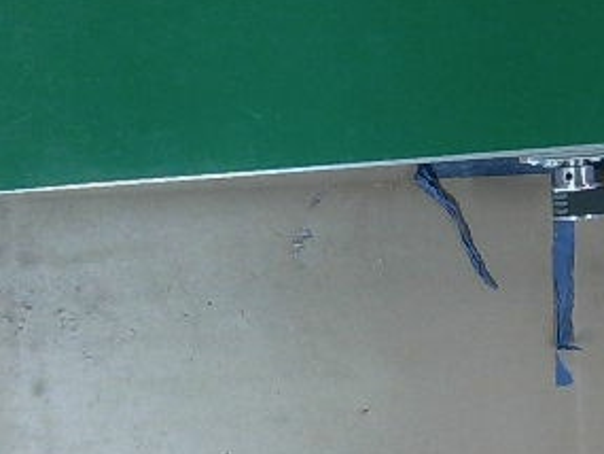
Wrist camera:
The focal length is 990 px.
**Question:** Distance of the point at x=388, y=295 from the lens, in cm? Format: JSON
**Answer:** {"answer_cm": 44.6}

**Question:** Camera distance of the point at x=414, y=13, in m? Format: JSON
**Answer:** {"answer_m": 0.369}

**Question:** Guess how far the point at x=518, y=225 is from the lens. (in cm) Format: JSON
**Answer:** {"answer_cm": 43.4}

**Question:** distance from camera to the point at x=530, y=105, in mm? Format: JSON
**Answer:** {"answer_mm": 361}

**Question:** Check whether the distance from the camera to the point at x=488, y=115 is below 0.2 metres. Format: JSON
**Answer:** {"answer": false}

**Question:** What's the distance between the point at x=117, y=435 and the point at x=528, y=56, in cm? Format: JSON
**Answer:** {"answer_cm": 25.8}

